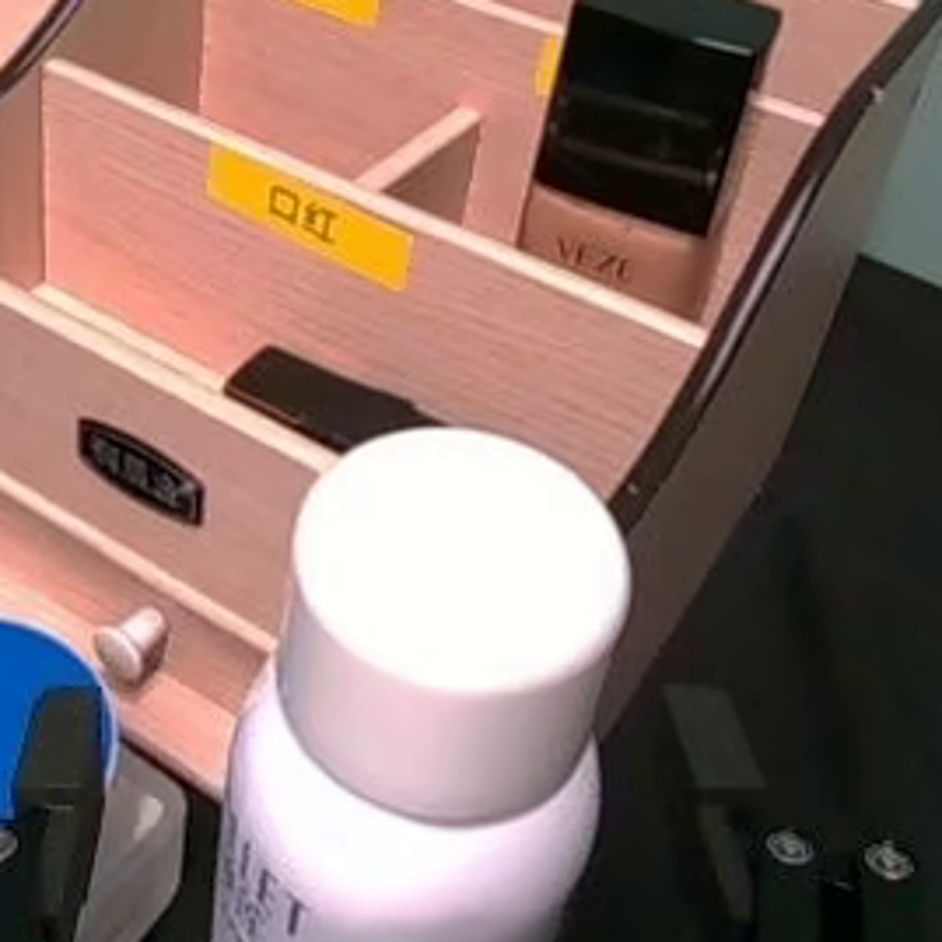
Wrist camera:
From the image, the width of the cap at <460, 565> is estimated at 3.2 cm.
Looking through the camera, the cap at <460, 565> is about 14.0 cm away.
